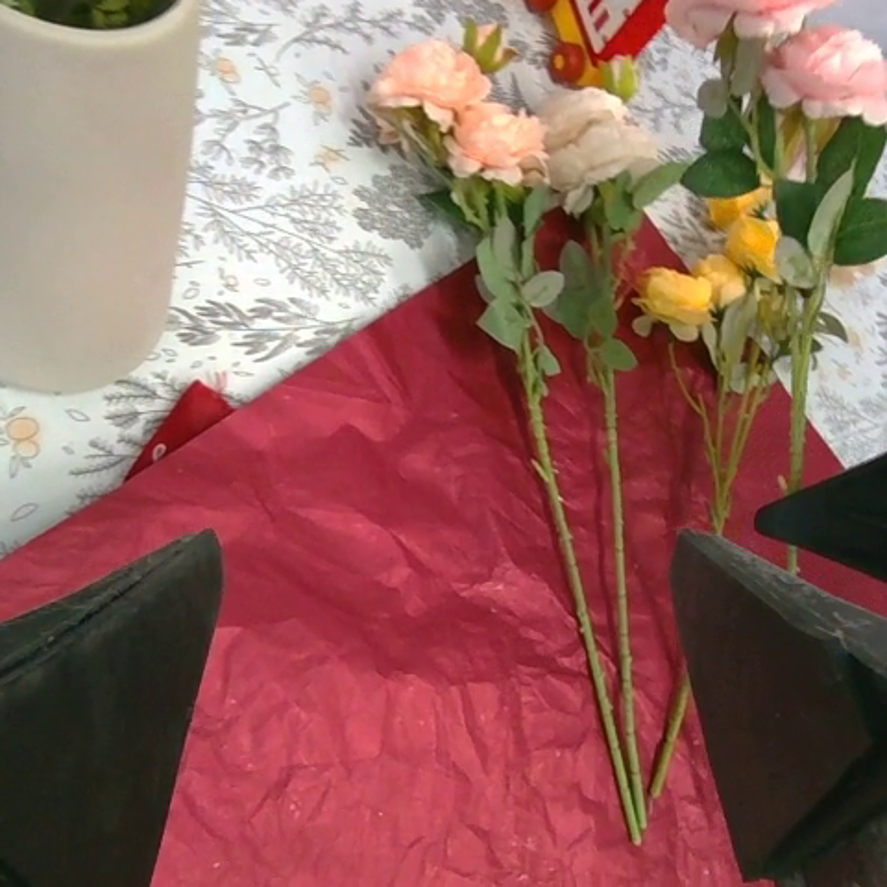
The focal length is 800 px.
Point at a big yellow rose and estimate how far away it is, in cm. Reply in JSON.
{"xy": [675, 300], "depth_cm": 52.2}
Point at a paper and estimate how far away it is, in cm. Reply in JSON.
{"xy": [398, 753], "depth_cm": 38.5}
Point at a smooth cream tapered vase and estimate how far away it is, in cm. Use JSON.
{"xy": [48, 102], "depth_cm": 20.9}
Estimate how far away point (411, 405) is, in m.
0.45
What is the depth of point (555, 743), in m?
0.43
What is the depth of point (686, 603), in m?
0.14
